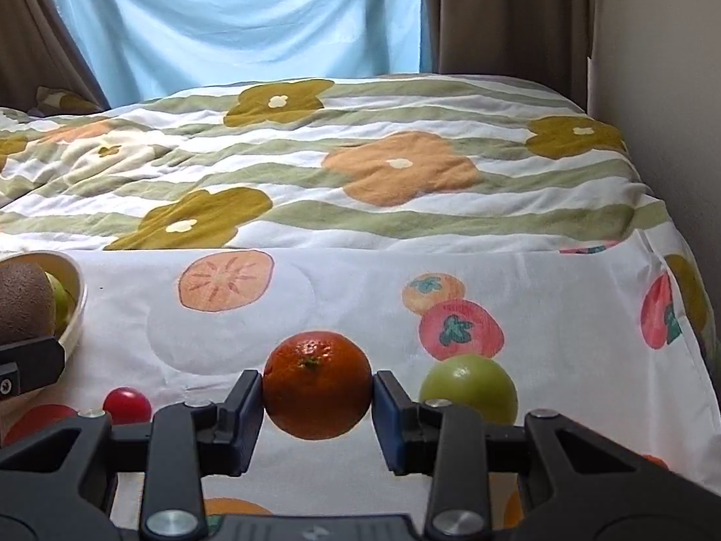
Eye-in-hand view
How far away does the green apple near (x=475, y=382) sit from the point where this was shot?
23.5 cm
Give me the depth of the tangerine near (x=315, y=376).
13.0 cm
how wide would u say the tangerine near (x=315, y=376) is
3.1 cm
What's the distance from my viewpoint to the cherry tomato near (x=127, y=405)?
28.0 cm
